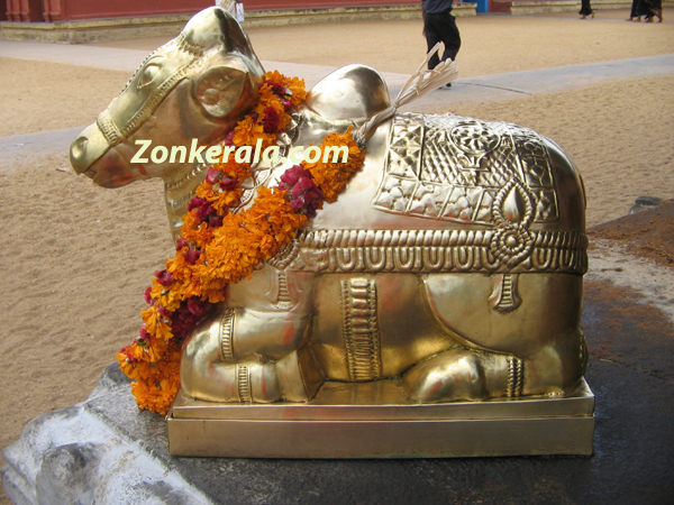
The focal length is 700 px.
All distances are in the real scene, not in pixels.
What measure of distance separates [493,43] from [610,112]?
6597mm

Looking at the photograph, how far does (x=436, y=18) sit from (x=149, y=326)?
7.56 metres

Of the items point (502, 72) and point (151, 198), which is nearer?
point (151, 198)

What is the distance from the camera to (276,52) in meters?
12.4

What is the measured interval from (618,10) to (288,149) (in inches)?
998

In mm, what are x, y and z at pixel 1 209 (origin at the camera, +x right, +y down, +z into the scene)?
(-2450, -316, 5094)

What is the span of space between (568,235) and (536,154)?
222 mm

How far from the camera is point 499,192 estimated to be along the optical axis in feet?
5.61

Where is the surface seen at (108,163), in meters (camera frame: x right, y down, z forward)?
(-0.60, -0.24, 1.83)

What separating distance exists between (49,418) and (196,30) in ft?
4.25

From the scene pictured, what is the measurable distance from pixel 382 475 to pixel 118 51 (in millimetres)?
12622

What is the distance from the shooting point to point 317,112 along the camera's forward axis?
1.84 metres

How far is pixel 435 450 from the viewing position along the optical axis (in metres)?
1.82

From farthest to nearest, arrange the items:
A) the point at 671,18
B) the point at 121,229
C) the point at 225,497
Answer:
the point at 671,18, the point at 121,229, the point at 225,497

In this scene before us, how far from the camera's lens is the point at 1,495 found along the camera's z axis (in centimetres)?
264

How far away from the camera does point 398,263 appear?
1698 millimetres

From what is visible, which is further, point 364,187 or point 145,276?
point 145,276

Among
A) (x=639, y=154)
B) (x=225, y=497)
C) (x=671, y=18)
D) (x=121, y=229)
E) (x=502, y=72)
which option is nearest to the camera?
(x=225, y=497)

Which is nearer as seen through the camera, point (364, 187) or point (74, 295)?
point (364, 187)

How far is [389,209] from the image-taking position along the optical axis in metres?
1.71

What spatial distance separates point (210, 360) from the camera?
5.94 feet

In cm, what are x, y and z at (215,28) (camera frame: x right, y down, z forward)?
(-30, -56, 174)

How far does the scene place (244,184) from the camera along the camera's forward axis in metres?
1.80
